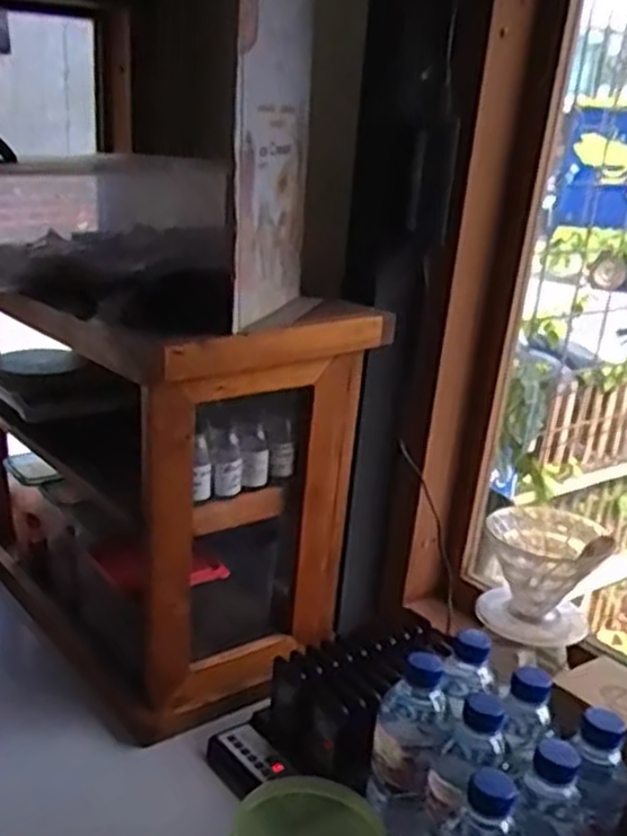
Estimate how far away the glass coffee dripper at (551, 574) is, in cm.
80.6
